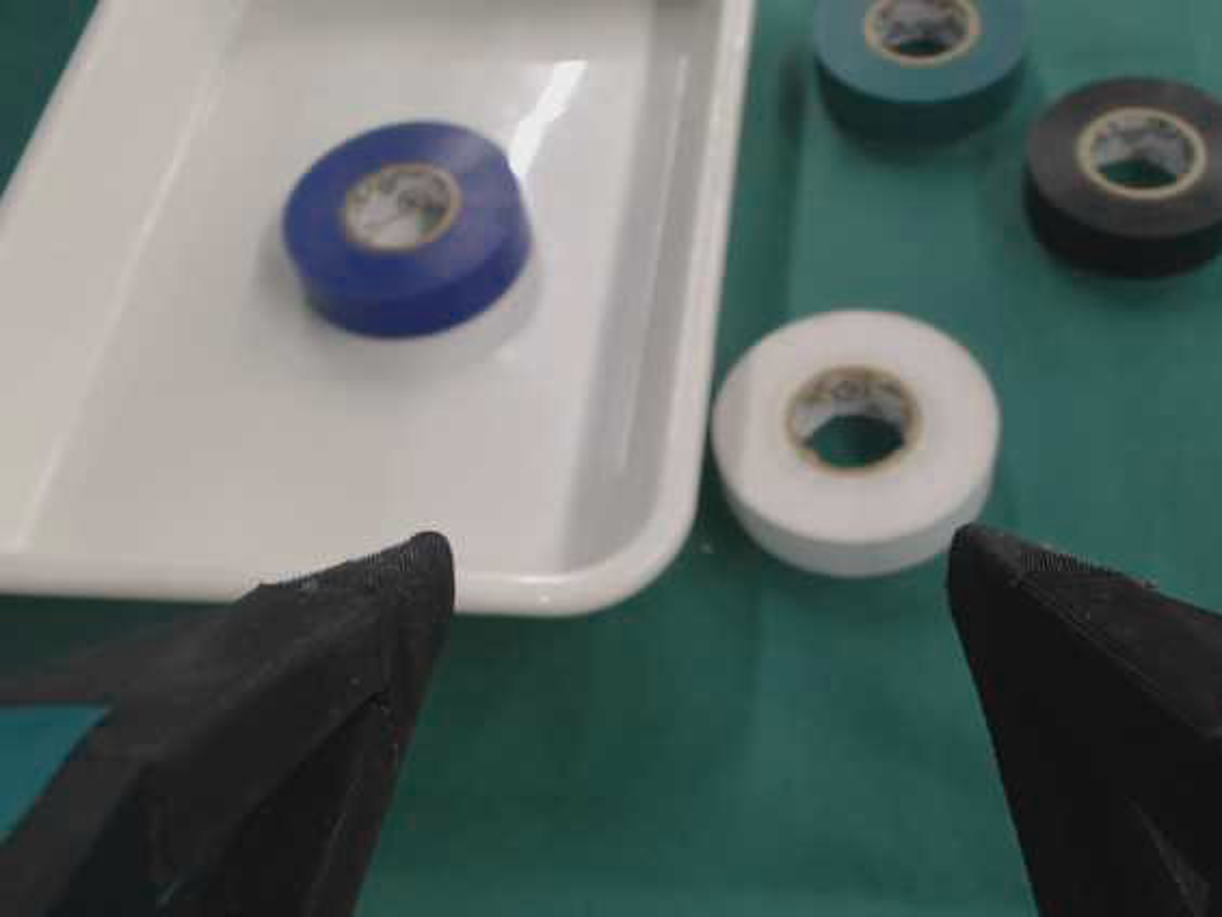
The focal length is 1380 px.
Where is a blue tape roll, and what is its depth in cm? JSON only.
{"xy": [405, 226], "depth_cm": 43.3}
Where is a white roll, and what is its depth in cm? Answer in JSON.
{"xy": [872, 520], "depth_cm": 35.0}
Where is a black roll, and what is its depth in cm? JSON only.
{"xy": [1140, 163], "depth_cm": 42.5}
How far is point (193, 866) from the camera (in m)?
0.10
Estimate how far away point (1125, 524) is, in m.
0.36
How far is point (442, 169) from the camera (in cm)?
42.8
